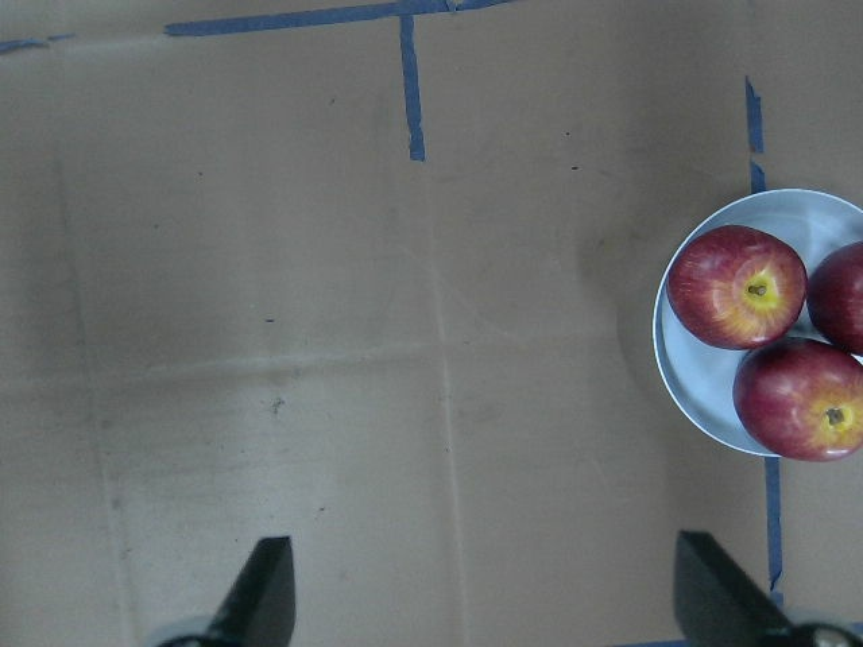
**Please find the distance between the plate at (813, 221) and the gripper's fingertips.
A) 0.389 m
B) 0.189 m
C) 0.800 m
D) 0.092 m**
A

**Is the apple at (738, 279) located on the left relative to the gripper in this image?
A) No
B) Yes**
A

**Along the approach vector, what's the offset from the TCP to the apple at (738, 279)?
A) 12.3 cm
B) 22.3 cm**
B

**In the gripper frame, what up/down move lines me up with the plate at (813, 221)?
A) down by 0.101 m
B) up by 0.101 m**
B

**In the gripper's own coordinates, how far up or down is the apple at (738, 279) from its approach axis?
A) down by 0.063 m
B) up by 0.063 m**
B

